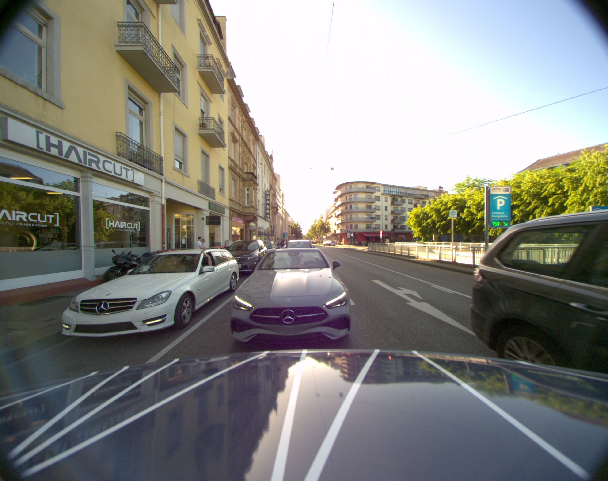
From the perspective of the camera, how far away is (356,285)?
769 centimetres

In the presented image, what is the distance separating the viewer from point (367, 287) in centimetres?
743

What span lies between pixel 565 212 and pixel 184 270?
2434 cm

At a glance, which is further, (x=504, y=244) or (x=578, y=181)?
(x=578, y=181)

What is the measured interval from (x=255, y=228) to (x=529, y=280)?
25294mm

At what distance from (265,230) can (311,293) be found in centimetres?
3490

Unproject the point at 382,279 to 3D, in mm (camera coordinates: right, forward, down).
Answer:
(3214, 8875, 1517)

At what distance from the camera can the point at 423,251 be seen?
15389 millimetres

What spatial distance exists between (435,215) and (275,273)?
30625mm

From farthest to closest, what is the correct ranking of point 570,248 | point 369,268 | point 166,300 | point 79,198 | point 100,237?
point 100,237
point 369,268
point 79,198
point 166,300
point 570,248

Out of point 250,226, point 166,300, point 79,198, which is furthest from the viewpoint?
point 250,226

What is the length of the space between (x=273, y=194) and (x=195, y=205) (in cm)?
3630

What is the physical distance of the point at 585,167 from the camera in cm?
1515

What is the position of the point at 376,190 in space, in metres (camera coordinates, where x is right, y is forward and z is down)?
(20.52, 61.30, -15.03)

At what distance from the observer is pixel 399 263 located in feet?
49.3

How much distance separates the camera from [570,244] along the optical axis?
1.82 meters

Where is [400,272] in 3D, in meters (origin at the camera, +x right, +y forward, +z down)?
(4.88, 10.86, 1.50)

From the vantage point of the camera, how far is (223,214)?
17.7m

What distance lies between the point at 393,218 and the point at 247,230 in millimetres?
53552

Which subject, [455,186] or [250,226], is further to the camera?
[455,186]

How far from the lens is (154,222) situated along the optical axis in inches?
381

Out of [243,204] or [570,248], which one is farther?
[243,204]

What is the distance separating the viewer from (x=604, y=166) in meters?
12.7
